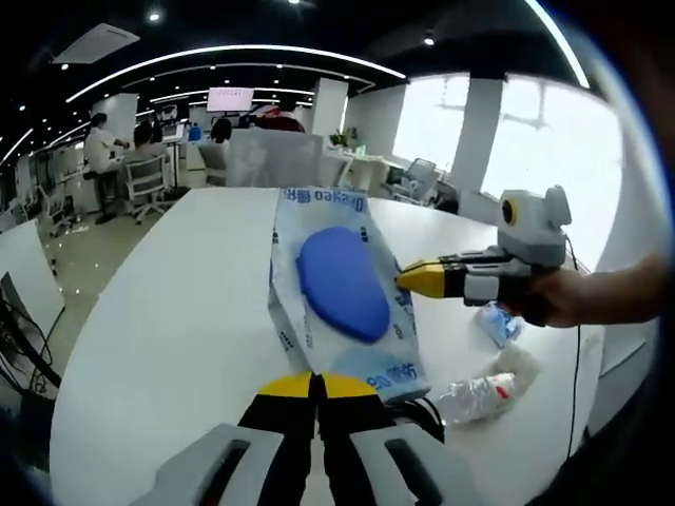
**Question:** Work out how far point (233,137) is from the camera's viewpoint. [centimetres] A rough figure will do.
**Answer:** The camera is separated from point (233,137) by 86 cm.

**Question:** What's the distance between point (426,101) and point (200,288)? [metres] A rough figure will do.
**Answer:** Measured point to point, point (426,101) and point (200,288) are 4.01 m apart.

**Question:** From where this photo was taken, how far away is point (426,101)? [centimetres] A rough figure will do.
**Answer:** The camera sees point (426,101) at a depth of 267 cm.

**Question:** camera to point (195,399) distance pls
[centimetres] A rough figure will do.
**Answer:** Seen from the camera, point (195,399) lies at a depth of 19 cm.

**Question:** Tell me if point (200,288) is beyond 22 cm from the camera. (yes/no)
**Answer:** yes

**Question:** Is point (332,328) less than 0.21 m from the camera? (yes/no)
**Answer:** yes

